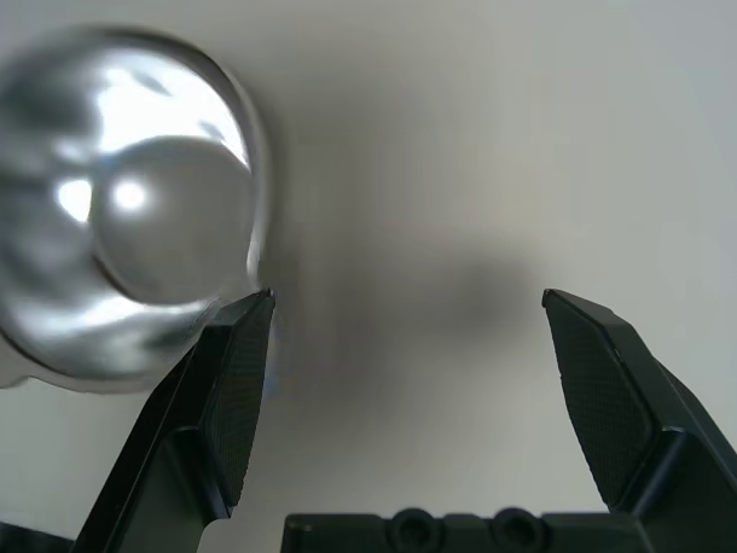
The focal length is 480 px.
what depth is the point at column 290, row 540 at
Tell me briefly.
The point at column 290, row 540 sits about 60 millimeters away.

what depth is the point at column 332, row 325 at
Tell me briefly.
The point at column 332, row 325 sits about 172 millimeters away.

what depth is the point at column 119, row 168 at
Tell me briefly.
The point at column 119, row 168 sits about 187 millimeters away.

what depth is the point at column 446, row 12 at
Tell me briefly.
The point at column 446, row 12 sits about 155 millimeters away.

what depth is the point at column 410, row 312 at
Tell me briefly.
The point at column 410, row 312 sits about 164 millimeters away.

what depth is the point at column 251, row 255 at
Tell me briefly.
The point at column 251, row 255 sits about 177 millimeters away.

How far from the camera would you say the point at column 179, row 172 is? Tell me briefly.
181 millimeters, roughly.

